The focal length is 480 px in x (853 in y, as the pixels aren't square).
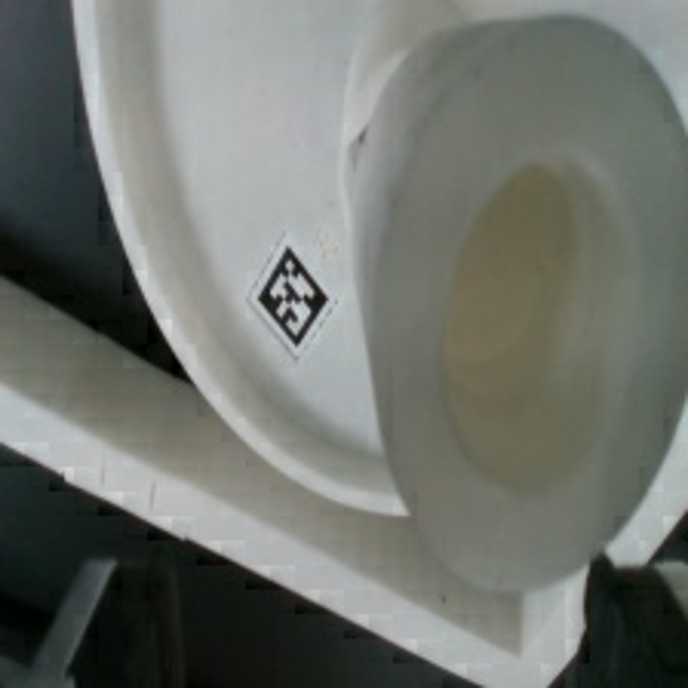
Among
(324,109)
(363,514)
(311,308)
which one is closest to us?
(324,109)

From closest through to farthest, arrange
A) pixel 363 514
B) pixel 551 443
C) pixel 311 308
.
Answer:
pixel 551 443, pixel 311 308, pixel 363 514

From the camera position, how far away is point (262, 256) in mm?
173

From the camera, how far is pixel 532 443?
0.229ft

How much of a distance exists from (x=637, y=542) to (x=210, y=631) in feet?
0.680

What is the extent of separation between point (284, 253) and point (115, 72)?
2.38 inches

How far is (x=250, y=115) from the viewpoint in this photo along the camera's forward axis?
0.512 feet

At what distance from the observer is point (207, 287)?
0.173m

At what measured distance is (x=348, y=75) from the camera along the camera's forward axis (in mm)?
150

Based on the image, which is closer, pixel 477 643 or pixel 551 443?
pixel 551 443

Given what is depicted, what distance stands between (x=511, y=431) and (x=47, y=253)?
179 mm

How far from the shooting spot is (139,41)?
0.483 feet

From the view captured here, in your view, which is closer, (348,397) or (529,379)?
(529,379)

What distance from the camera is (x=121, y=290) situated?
0.186 metres

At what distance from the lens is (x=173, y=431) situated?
184 mm

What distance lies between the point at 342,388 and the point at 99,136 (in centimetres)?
9.6

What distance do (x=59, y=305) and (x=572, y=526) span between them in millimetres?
190

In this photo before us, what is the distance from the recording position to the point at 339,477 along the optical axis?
194 millimetres

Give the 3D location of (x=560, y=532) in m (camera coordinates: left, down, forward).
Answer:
(-0.029, 0.015, 0.066)

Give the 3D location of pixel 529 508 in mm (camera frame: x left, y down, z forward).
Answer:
(-24, 13, 65)

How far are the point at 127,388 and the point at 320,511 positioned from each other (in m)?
0.080

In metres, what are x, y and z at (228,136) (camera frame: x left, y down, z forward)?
(0.039, -0.037, 0.159)
